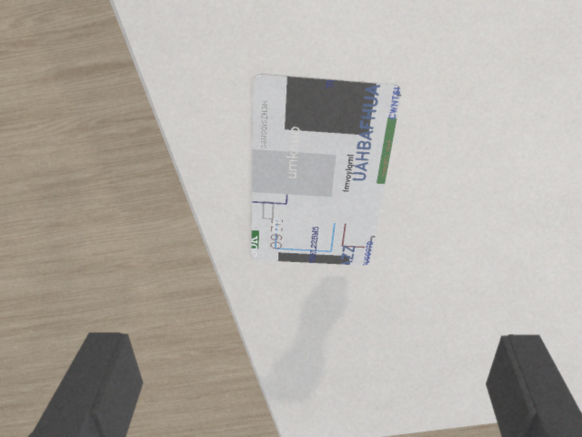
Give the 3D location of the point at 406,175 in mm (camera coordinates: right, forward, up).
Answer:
(47, 208, 18)

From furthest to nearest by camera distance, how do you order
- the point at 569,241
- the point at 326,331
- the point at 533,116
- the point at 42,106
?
the point at 42,106
the point at 326,331
the point at 569,241
the point at 533,116

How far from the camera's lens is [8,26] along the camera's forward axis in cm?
91.8

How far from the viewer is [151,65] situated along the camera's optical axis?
18.5 cm

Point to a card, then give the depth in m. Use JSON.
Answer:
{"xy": [319, 167], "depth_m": 0.206}

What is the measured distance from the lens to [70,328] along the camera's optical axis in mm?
1351

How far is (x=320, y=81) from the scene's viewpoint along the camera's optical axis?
0.185 metres

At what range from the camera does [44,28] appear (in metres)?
0.917

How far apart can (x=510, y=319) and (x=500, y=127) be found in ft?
0.357

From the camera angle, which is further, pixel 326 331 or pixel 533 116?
pixel 326 331

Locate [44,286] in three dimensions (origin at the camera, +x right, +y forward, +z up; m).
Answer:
(-0.583, 1.268, -0.161)

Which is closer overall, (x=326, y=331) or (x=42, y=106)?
(x=326, y=331)

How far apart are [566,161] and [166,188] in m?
0.970

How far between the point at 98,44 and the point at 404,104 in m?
0.870

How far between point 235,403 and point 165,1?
1490mm

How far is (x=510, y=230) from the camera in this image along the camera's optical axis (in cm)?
22.3

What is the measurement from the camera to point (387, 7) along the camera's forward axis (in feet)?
0.560

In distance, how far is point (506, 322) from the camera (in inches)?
10.08
